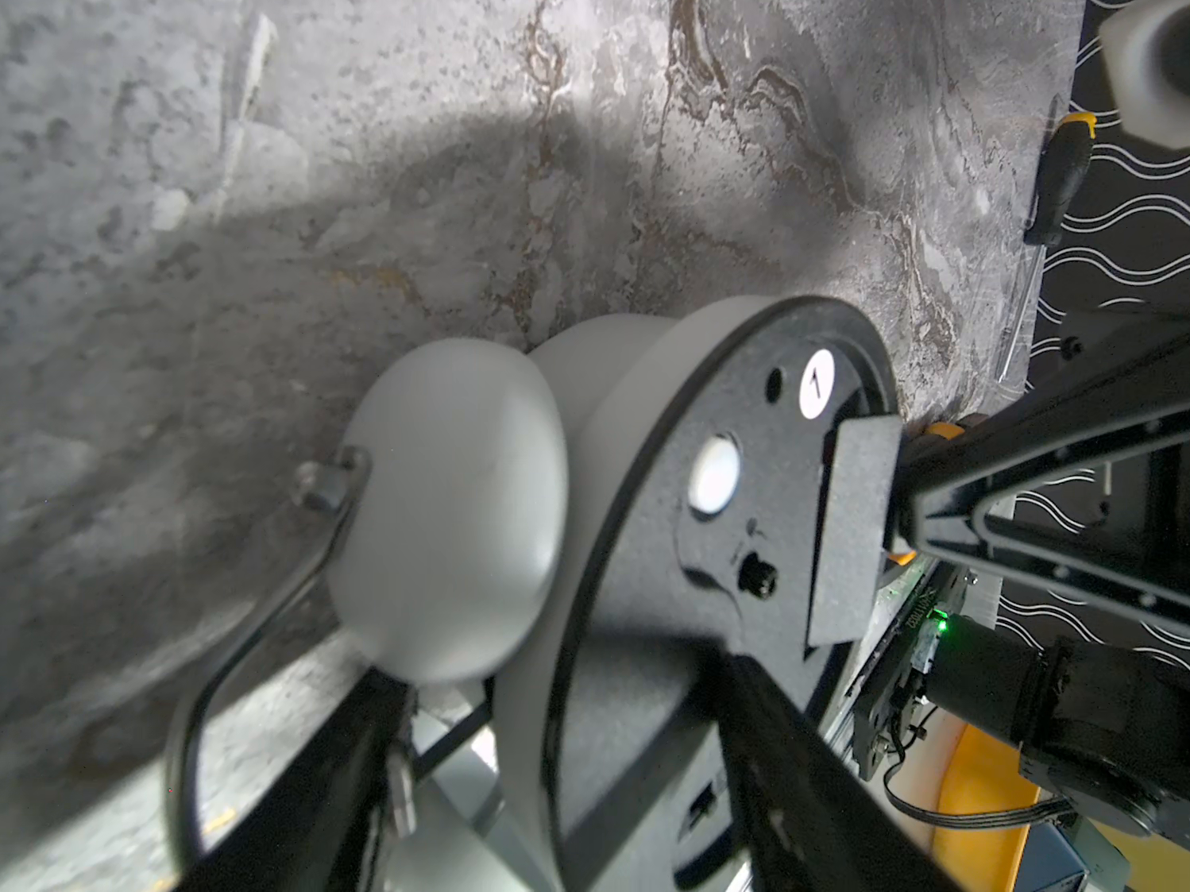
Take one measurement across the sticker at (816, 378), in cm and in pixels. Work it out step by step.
Real size ≈ 1.2 cm
Edges: (811, 418), (821, 349)
Size in pixels = √((821 - 811)² + (418 - 349)²) = 70 px
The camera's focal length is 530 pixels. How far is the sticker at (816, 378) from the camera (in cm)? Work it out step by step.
Depth = focal length · real size / size in pixels = 530 · 1.2 / 70 = 9.1 cm
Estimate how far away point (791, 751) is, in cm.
7.0
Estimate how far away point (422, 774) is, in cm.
8.7
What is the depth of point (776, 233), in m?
0.172
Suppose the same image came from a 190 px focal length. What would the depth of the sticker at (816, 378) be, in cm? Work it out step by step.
Depth = focal length · real size / size in pixels = 190 · 1.2 / 70 = 3.3 cm
